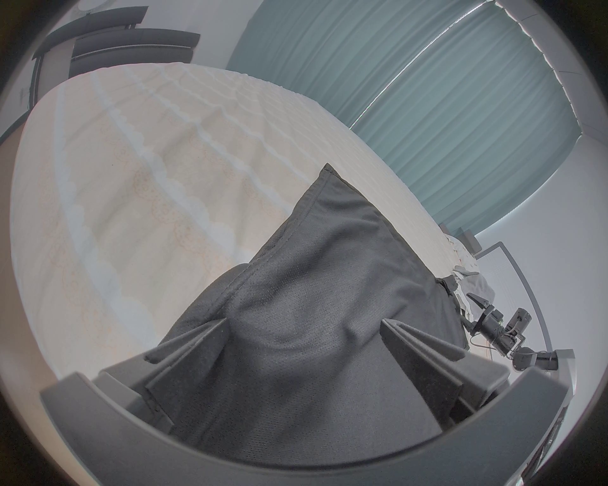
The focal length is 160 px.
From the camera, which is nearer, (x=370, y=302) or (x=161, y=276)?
(x=161, y=276)

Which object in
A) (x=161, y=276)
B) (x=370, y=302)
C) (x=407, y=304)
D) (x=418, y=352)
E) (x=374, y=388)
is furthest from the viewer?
(x=407, y=304)

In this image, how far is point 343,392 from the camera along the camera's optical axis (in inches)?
3.60

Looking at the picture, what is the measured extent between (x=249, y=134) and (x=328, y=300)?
0.787ft

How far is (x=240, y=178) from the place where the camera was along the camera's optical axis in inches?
6.02

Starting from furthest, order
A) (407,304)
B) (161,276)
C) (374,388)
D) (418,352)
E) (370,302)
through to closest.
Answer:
1. (407,304)
2. (370,302)
3. (374,388)
4. (161,276)
5. (418,352)

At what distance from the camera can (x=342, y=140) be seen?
1.787 ft

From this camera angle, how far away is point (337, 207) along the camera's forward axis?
218mm

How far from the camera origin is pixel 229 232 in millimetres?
118

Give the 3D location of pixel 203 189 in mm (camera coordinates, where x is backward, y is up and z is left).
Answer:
(-122, 45, 84)

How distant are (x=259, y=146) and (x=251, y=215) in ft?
0.41

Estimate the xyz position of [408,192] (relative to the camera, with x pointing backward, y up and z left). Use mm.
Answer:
(-909, 322, -662)

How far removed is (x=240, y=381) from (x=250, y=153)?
0.22 m

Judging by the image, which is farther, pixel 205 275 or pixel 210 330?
pixel 205 275

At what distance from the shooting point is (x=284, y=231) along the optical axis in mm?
147

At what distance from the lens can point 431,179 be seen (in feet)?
4.04

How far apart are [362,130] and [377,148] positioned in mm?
212

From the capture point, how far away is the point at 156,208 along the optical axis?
91mm

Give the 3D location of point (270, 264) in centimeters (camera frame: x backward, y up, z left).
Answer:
(-11.9, -1.6, 2.4)

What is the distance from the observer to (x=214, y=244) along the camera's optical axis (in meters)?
0.11

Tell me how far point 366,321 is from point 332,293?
4.4 cm

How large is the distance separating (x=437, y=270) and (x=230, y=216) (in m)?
0.56
